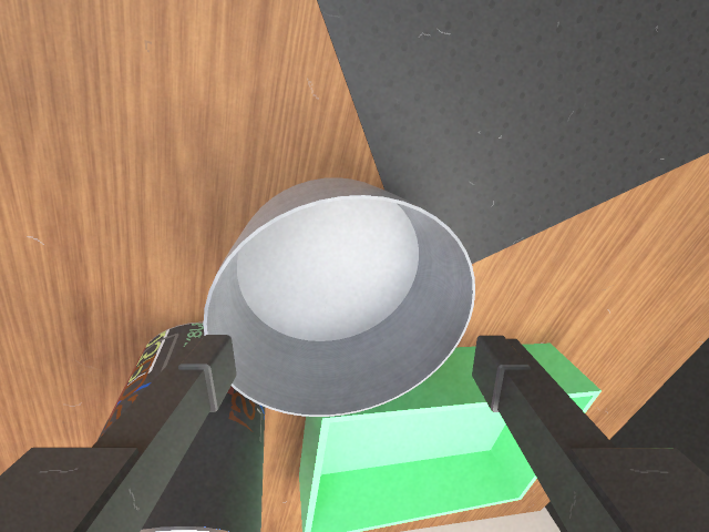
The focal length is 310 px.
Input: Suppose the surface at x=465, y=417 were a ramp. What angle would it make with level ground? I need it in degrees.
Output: About 0 degrees
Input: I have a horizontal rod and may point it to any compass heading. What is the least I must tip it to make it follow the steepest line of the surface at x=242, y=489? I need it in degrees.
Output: About 90 degrees
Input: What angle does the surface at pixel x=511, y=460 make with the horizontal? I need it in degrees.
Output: About 90 degrees
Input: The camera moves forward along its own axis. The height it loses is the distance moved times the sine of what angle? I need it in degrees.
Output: About 58 degrees
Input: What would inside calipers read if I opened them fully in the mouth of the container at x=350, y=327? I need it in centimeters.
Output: About 12.0cm
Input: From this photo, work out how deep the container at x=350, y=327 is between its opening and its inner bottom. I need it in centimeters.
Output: About 5.1cm
